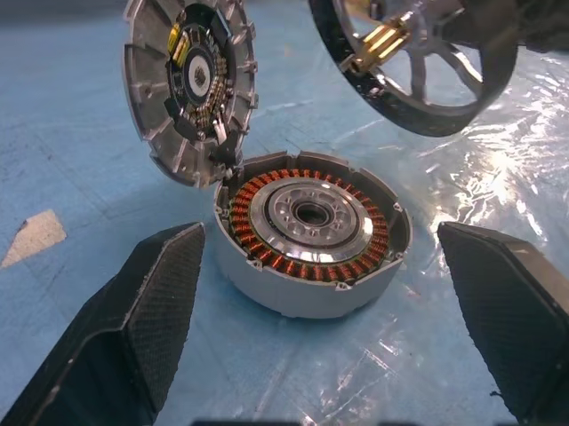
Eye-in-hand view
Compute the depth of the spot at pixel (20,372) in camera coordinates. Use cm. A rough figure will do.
12 cm
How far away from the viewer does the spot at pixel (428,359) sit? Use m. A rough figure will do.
0.16 m
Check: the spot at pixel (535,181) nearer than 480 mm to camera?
yes
